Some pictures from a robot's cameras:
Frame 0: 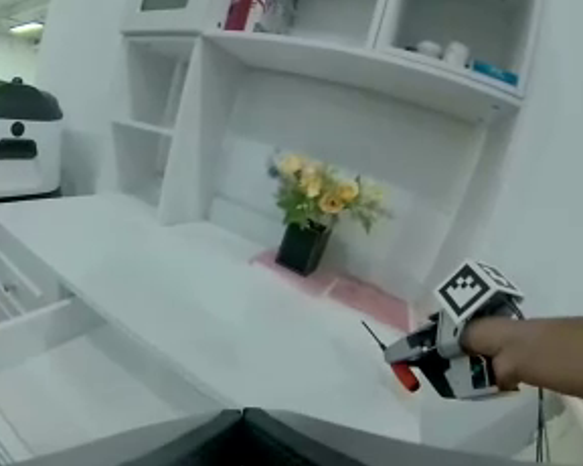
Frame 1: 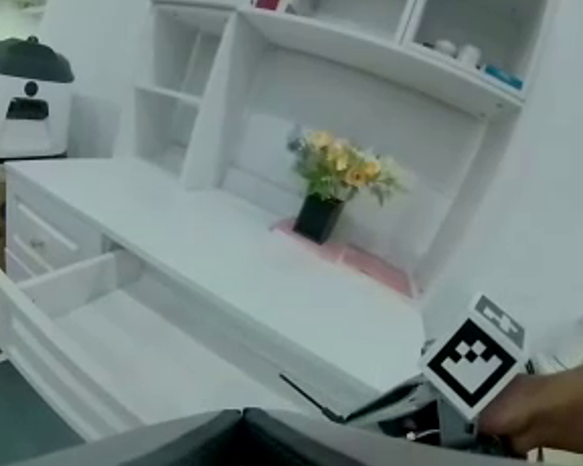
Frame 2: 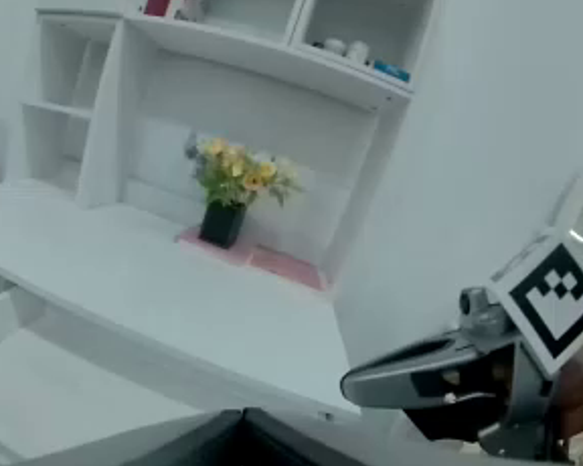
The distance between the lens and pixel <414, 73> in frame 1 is 0.723 metres.
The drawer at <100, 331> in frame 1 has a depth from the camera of 0.417 metres.
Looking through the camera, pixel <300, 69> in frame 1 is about 0.929 metres away.
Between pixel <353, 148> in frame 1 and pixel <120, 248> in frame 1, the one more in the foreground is pixel <120, 248> in frame 1.
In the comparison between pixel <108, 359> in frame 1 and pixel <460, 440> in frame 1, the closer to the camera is pixel <460, 440> in frame 1.
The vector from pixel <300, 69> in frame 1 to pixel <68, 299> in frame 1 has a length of 0.903 metres.
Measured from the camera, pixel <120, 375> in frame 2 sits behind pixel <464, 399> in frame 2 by 0.244 metres.
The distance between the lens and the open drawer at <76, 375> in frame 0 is 0.385 metres.
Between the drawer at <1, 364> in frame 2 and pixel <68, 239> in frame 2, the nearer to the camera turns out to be the drawer at <1, 364> in frame 2.
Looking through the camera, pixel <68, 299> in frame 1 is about 0.411 metres away.
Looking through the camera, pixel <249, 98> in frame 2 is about 0.889 metres away.
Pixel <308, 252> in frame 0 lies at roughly 0.738 metres from the camera.
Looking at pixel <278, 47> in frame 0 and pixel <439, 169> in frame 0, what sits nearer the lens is pixel <278, 47> in frame 0.
